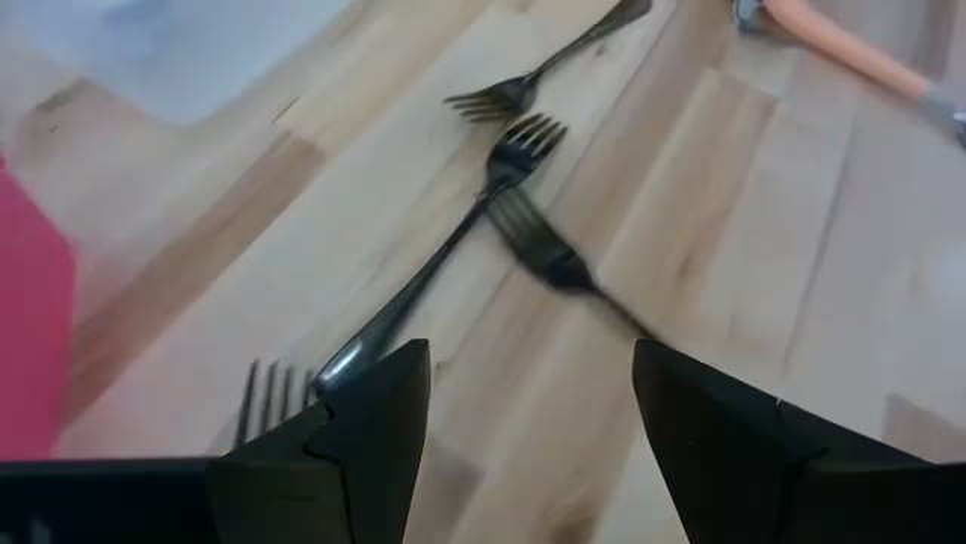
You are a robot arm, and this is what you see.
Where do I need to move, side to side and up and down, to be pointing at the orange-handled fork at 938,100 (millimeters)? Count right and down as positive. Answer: (+260, -55)
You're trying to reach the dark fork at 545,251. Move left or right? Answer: right
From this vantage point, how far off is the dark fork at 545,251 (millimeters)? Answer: 216
